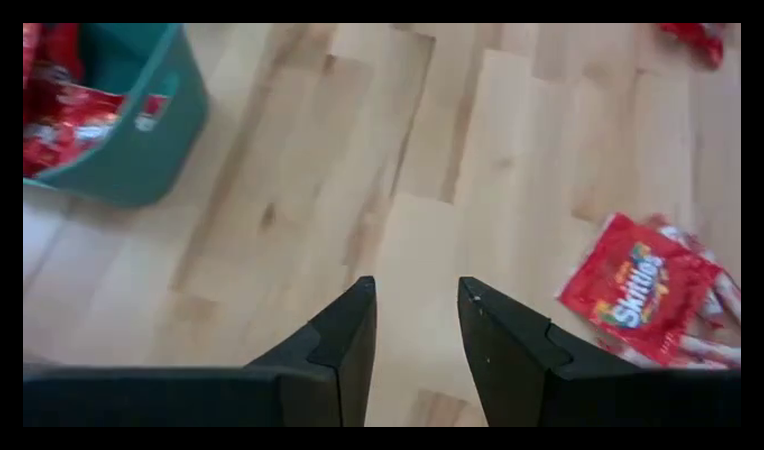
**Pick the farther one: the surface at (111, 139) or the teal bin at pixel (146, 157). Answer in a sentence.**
Looking at the surface at (111, 139) and the teal bin at pixel (146, 157), the one further back is the teal bin at pixel (146, 157).

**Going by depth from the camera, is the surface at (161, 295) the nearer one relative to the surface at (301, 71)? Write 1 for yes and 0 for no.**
1

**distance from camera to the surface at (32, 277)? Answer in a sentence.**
The surface at (32, 277) lies at roughly 24.4 centimeters from the camera.

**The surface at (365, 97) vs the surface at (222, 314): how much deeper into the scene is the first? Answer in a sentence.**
The depth of the surface at (365, 97) exceeds that of the surface at (222, 314) by 6.0 centimeters.

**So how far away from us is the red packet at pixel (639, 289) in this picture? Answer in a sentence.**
From the lens, the red packet at pixel (639, 289) is about 23.8 centimeters away.

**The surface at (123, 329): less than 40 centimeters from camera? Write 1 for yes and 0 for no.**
1

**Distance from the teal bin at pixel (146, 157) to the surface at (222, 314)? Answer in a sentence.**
The surface at (222, 314) and the teal bin at pixel (146, 157) sit about 11.1 centimeters from each other.

